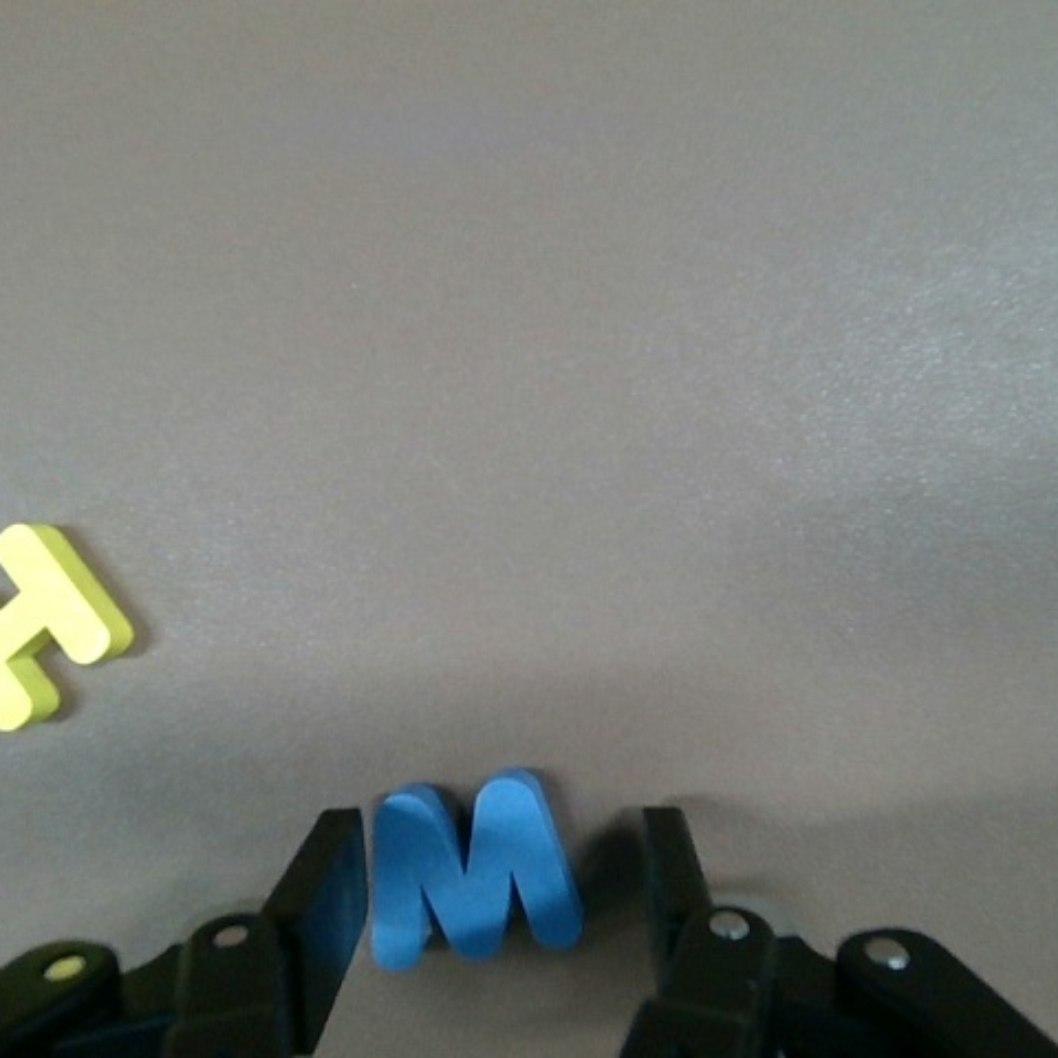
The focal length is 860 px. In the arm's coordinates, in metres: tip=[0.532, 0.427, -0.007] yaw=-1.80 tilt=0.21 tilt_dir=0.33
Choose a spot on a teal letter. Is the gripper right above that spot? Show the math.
Teal letter: at (424, 871)
Going straight down, the gripper lands at: (501, 843)
Gap right in the image ≈ -0.012 m
Gap up in the image ≈ -0.002 m
Image right, in the arm's axes = (cos(yaw), sin(yaw)) = (cos(-1.80), sin(-1.80)) = (-0.227, -0.974)
Image up, in the arm's axes = (-sin(yaw), cos(yaw)) = (0.974, -0.227)
Move = gap right × image right + gap up × image up = -0.012 × (-0.227, -0.974) + (-0.002) × (0.974, -0.227) = (0.001, 0.012) m
New position = tip + move = (0.532, 0.427) + (0.001, 0.012) = (0.533, 0.439) m
Distance to move = √(0.001² + 0.012²) = 0.012 m
Lined up (within 0.02 m)? 0.012 < 0.02, so yes
